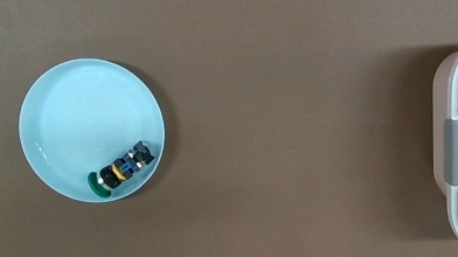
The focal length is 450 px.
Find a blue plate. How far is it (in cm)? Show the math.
Position in the image: (69, 115)
Edge pixels: (19, 130), (165, 130)
Size in the image = 165 - 19 = 146 px
Real size: about 18.6 cm
Distance = focal length * real size / size in the image = 450 * 18.6 / 146 = 57.3 cm
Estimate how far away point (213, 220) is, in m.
0.604
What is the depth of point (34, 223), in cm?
60.6
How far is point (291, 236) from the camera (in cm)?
60.6
